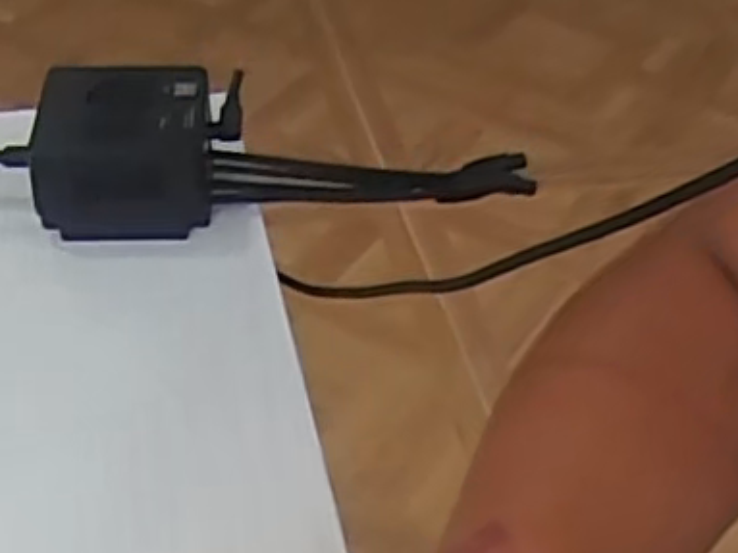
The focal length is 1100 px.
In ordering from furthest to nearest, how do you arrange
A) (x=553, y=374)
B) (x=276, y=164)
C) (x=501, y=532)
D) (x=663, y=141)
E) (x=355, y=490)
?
(x=663, y=141)
(x=355, y=490)
(x=276, y=164)
(x=553, y=374)
(x=501, y=532)

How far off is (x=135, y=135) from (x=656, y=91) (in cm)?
169.6

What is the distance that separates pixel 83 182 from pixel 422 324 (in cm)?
101.6

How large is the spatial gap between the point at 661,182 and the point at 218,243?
153.6cm

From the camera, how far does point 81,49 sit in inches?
93.75

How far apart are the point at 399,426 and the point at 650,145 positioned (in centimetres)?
86.5

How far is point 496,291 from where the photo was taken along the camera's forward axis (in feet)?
4.997

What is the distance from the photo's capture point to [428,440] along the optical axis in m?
1.330

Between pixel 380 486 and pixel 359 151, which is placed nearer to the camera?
pixel 380 486

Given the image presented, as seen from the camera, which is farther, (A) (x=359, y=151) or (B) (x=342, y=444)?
(A) (x=359, y=151)

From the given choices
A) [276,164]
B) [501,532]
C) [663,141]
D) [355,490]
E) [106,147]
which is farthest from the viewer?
[663,141]

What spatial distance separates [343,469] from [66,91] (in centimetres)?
82.1

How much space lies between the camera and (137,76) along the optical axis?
52.1 centimetres

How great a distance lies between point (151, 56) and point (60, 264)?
2.051 meters

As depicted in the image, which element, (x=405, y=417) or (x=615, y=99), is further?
(x=615, y=99)

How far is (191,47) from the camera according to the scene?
2.472 m

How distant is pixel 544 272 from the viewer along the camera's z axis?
1.594 m

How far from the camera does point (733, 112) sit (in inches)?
78.93

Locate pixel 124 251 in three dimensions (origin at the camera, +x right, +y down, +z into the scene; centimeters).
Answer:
(-11.2, -1.1, 50.1)

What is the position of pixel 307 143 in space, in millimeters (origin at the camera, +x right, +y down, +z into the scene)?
(-114, -244, 2023)

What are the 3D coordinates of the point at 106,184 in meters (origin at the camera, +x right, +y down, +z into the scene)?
(-0.117, -0.041, 0.489)

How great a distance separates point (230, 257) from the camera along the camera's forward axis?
20.04 inches

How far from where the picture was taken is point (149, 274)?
1.643 feet
